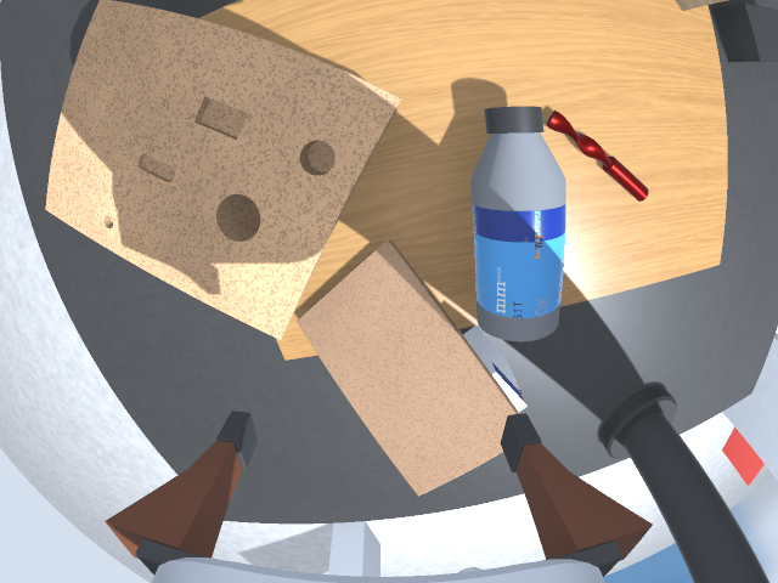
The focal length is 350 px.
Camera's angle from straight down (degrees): 25
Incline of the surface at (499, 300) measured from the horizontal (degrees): 45
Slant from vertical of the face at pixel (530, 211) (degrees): 82
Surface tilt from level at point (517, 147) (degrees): 33
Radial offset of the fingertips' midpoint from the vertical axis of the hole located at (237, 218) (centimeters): 9
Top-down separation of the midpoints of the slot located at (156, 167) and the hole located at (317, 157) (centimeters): 8
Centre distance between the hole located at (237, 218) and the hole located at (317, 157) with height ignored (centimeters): 5
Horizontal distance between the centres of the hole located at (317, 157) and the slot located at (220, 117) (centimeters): 5
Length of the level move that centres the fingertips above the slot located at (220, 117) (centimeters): 13
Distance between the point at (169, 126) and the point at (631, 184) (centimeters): 27
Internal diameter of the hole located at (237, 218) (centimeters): 2
